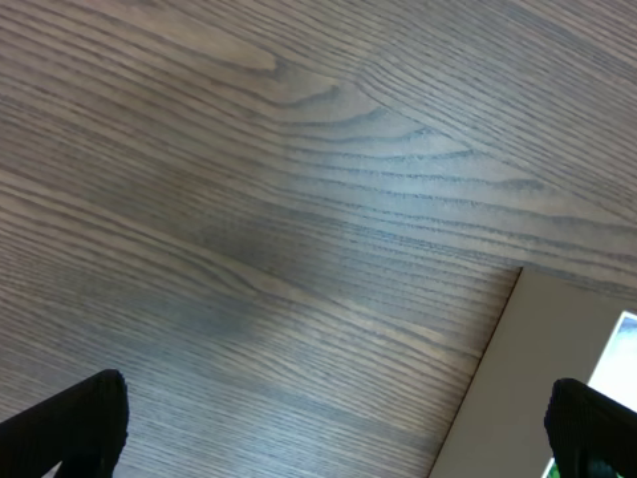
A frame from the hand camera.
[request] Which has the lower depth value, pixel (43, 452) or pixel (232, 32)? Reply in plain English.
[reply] Pixel (43, 452) is in front.
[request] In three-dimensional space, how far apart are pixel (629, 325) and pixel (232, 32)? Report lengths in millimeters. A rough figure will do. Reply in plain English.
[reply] approx 275 mm
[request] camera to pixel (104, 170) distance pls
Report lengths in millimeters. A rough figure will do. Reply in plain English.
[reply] Roughly 258 mm from the viewpoint.
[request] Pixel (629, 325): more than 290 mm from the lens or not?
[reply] No
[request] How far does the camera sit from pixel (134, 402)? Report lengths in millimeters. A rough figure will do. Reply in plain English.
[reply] It's 281 mm away.
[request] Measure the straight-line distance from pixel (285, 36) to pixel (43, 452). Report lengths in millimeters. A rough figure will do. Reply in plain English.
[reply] 238 mm
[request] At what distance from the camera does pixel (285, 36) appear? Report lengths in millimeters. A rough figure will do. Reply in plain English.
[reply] It's roughly 252 mm from the lens.
